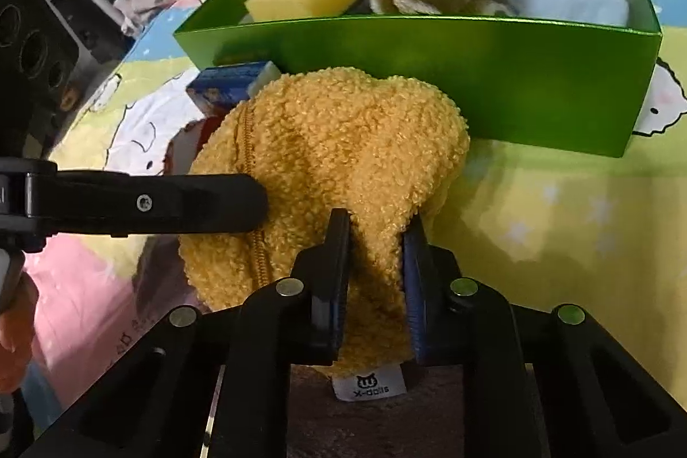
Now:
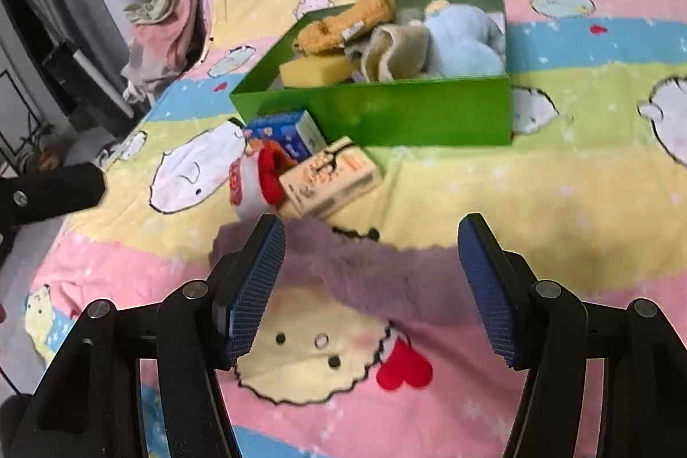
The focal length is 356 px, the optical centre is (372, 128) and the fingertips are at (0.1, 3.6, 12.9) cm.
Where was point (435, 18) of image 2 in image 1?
out of view
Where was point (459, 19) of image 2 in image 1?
out of view
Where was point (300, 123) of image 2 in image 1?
[256, 82]
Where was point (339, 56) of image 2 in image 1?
out of view
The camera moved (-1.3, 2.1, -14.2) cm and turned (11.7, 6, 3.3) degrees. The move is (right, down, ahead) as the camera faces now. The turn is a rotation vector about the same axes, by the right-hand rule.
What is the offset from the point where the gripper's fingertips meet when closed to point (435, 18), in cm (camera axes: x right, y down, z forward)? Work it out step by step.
Same point in image 1: out of view, so can't triangulate
Depth by eye ≈ 30.4 cm
Right of the camera ≈ 5.6 cm
Down from the camera ≈ -9.9 cm
Offset = (right, down, depth) − fingertips = (5.6, -9.9, 30.4) − (0.1, 3.6, 12.9) = (5.5, -13.5, 17.5) cm
Is that point where the fingertips would close? no
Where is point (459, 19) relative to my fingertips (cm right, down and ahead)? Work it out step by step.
Same point in image 1: out of view, so can't triangulate
Depth by eye ≈ 29.2 cm
Right of the camera ≈ 7.5 cm
Down from the camera ≈ -9.5 cm
Offset = (right, down, depth) − fingertips = (7.5, -9.5, 29.2) − (0.1, 3.6, 12.9) = (7.4, -13.1, 16.3) cm
Is that point where the fingertips would close? no
